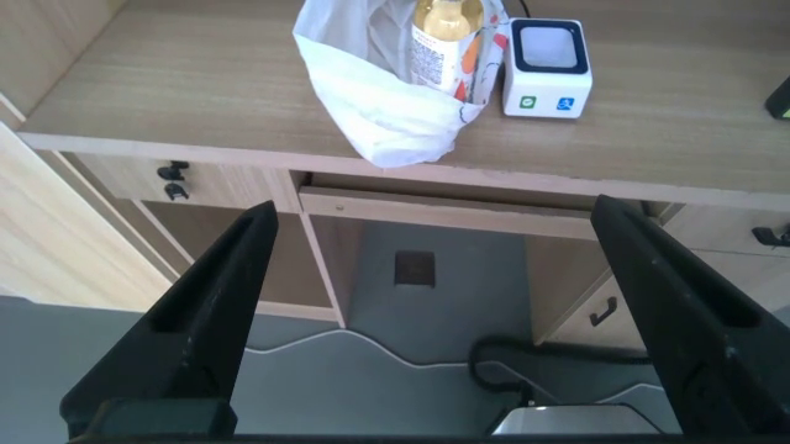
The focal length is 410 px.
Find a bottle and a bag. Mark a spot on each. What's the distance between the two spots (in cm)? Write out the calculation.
Bottle: at (448, 19), depth ≈ 38.2 cm
Bag: at (401, 121), depth ≈ 42.7 cm
Offset across the image ≈ 9.6 cm
Depth offset = 42.7 - 38.2 = 4.5 cm
Straight-line distance = √(offset across the image² + depth offset²) = √(9.6² + 4.5²) = 10.6 cm
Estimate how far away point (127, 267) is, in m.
0.820
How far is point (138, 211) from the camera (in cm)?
69.2
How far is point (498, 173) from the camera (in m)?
0.470
